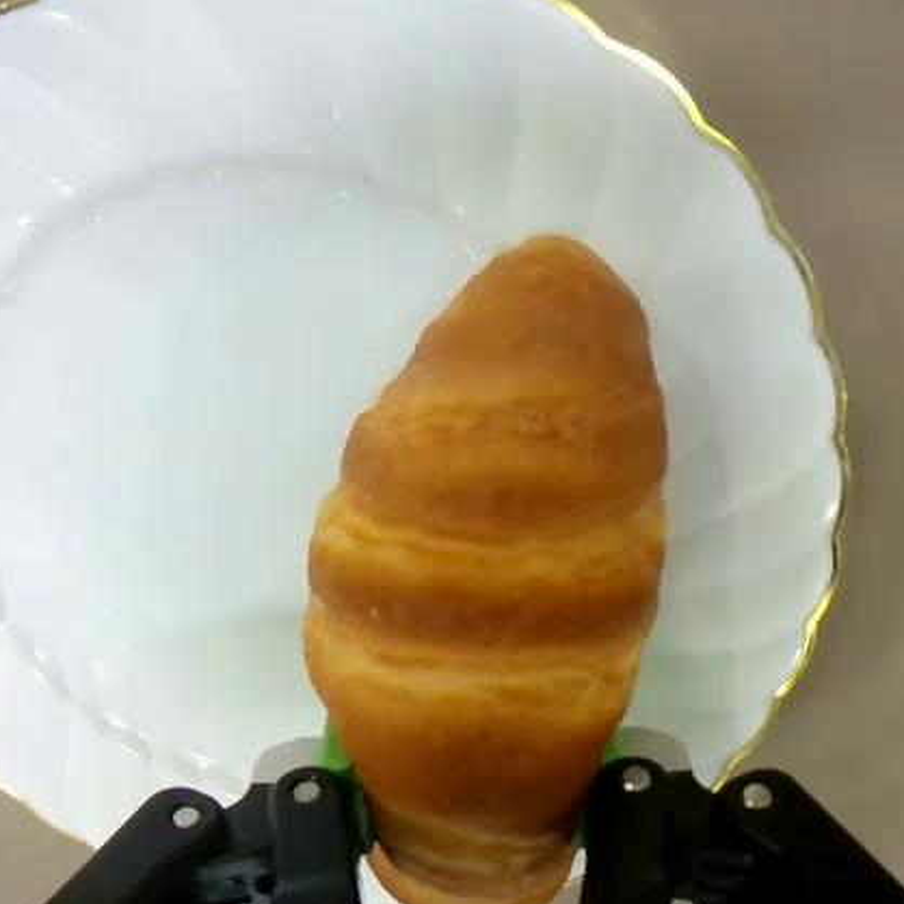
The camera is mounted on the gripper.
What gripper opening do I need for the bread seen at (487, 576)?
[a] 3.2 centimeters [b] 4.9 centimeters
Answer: [b]
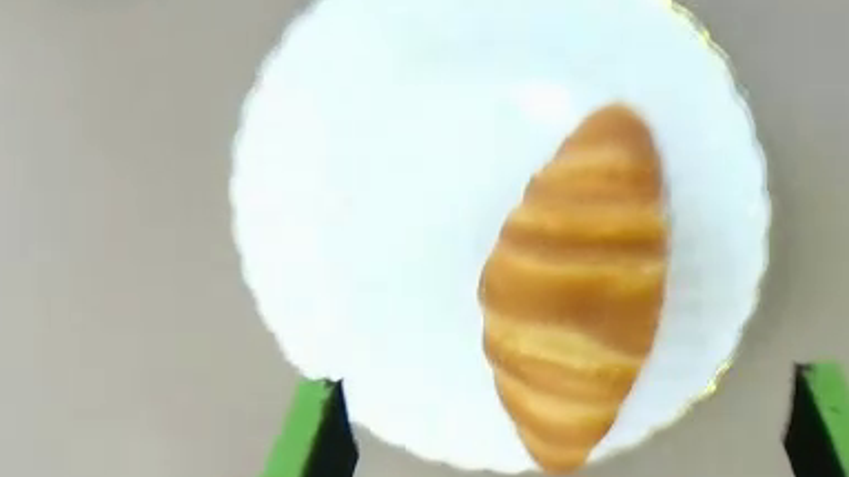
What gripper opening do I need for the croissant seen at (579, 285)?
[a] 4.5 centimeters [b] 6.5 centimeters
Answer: [b]
